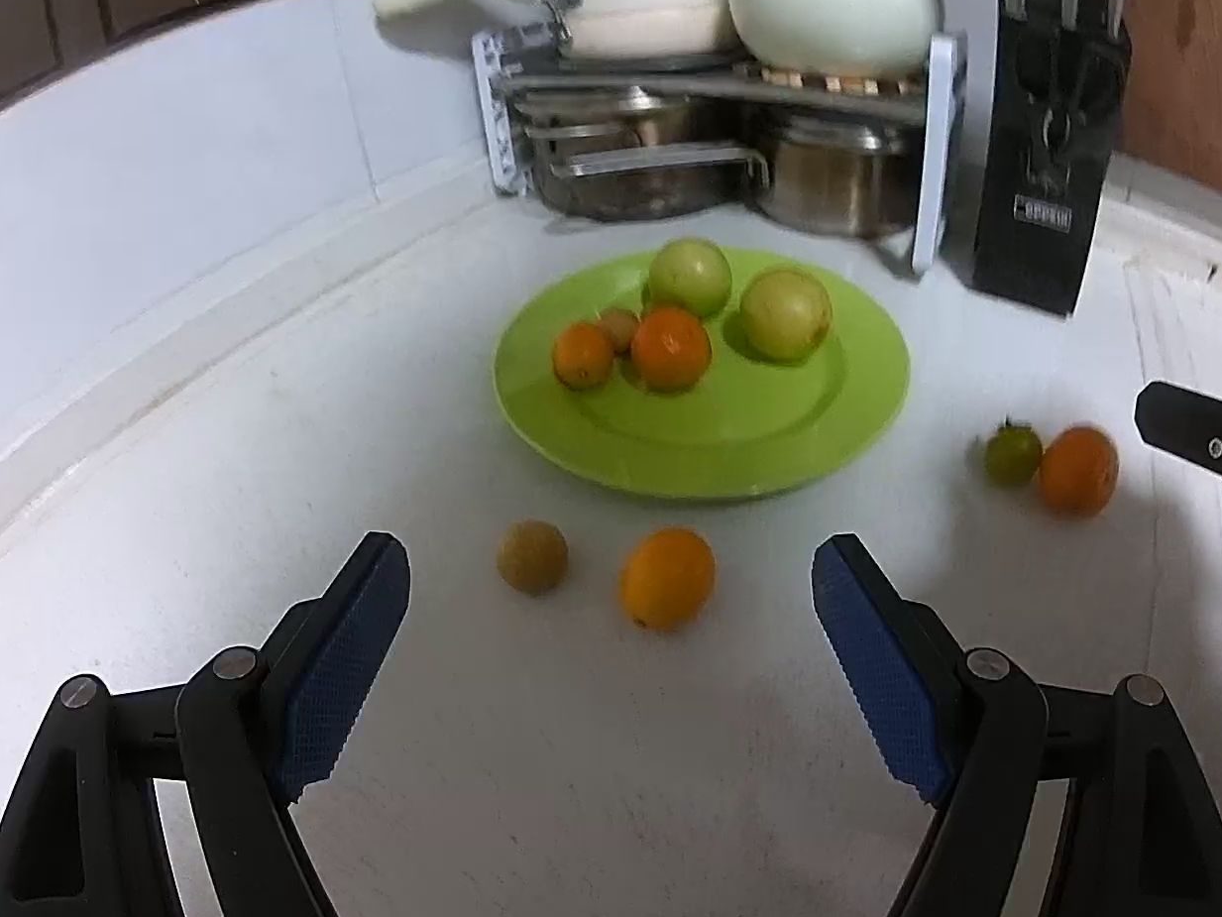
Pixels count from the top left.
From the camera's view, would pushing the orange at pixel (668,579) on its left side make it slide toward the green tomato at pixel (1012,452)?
Yes
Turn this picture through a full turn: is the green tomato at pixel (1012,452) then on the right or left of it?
Right
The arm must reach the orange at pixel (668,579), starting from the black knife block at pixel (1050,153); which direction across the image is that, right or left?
Left
